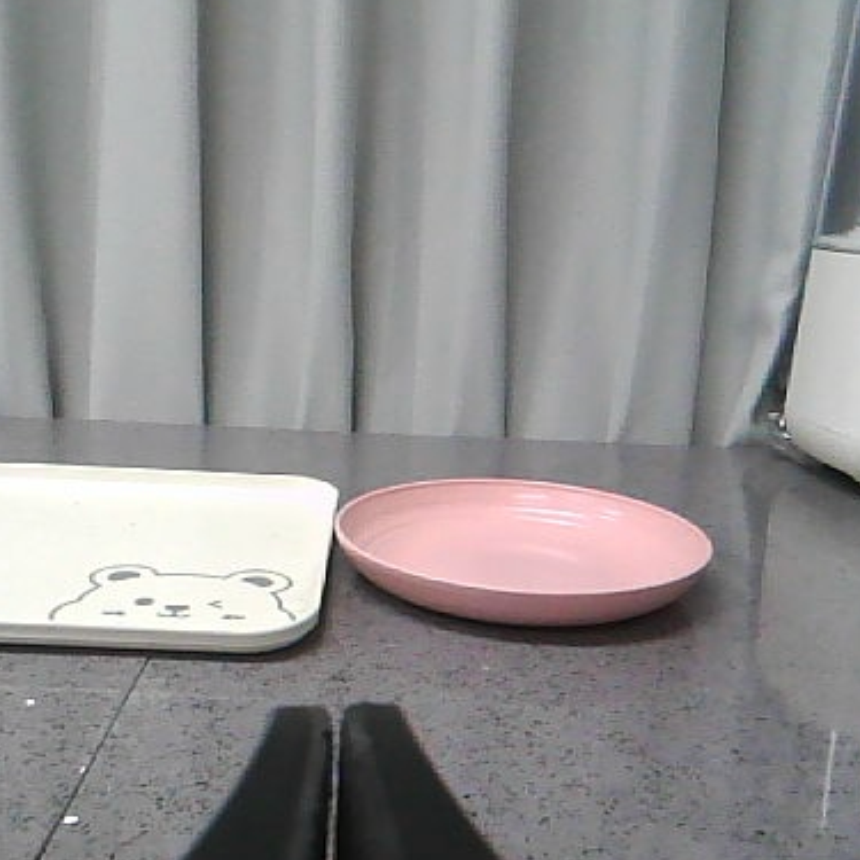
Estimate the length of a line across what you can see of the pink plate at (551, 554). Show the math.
Actual size ≈ 18.8 cm
Endpoints: (339, 537), (702, 567)
Size in the image = √((702 − 339)² + (567 − 537)²) = 364 px
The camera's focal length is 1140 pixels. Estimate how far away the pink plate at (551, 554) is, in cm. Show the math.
Depth = focal length × actual size / size in the image = 1140 × 18.8 / 364 = 58.9 cm
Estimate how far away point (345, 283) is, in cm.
93.3
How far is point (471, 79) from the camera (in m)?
0.886
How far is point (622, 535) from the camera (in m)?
0.648
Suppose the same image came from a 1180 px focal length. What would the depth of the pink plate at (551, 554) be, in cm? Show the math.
Depth = focal length × actual size / size in the image = 1180 × 18.8 / 364 = 60.9 cm
